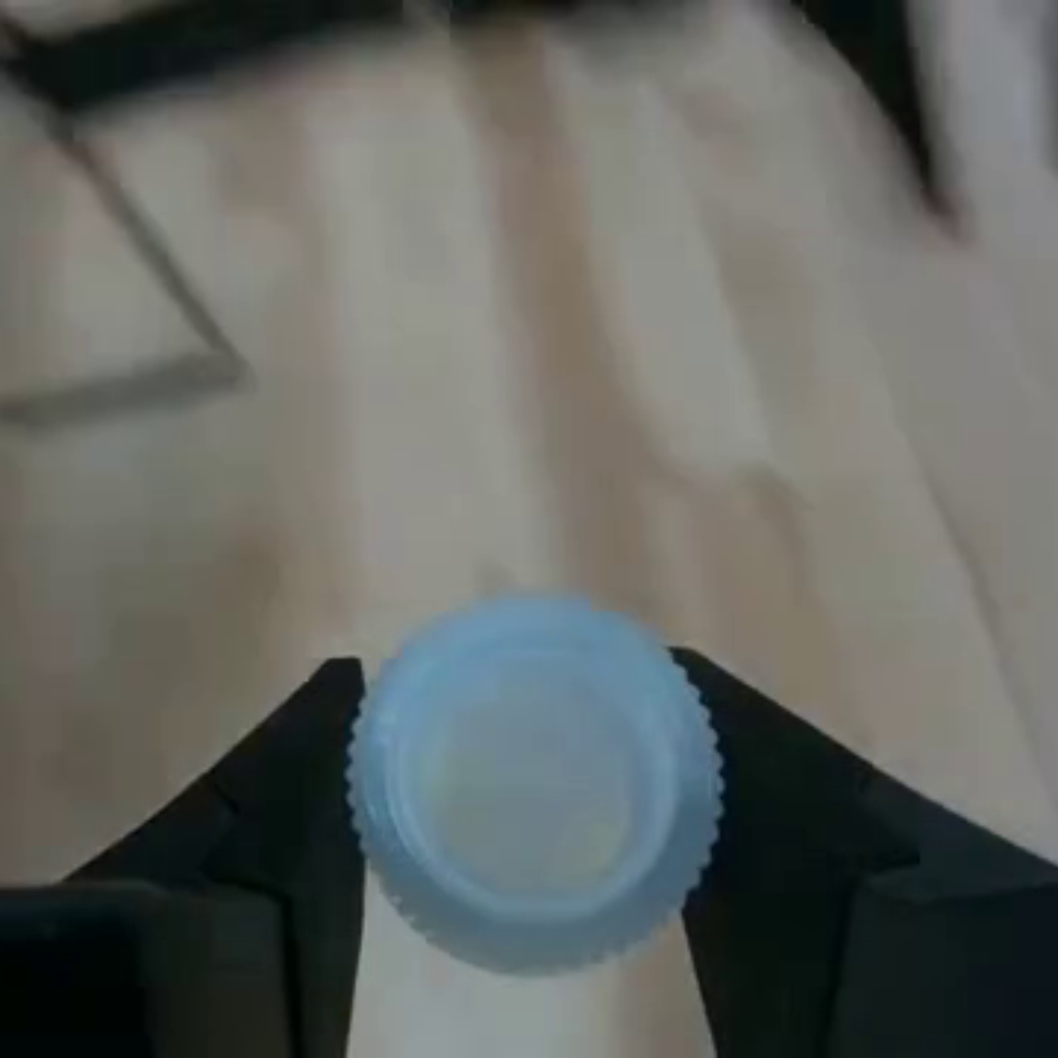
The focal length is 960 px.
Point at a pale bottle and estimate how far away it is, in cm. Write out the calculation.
Pixel: (536, 780)
Opposite edges: (351, 786), (721, 786)
Size in the image = 721 - 351 = 370 px
True size ≈ 3.2 cm
Depth = focal length · true size / size in the image = 960 · 3.2 / 370 = 8.3 cm
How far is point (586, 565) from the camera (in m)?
0.33
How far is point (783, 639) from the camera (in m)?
0.30
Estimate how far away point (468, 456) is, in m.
0.37
